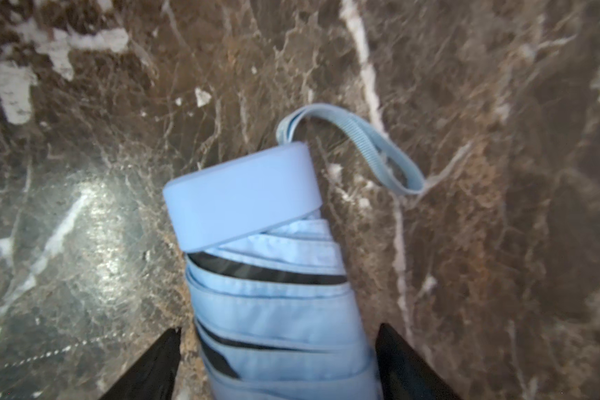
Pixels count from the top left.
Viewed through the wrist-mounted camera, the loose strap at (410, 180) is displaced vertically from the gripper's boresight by 0.051 meters up.
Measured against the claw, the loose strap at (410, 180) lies right.
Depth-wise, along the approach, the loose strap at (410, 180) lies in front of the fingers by 0.040 meters.
